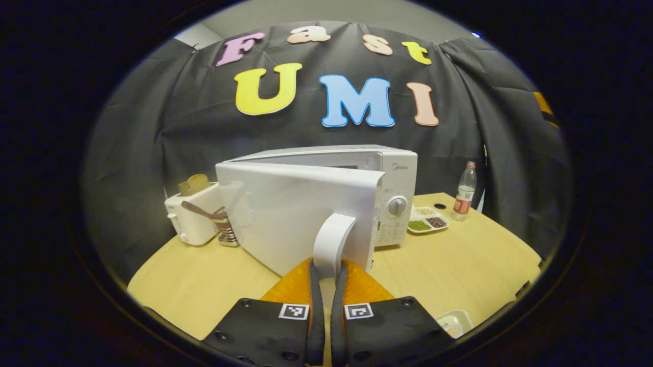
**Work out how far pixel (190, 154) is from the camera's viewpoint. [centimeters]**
64.0

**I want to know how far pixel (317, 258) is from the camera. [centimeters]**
12.0

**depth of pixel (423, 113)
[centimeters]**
69.2

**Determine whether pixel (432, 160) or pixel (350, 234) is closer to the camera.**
pixel (350, 234)

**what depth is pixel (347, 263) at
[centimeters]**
12.6

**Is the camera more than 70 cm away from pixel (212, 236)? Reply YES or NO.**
NO

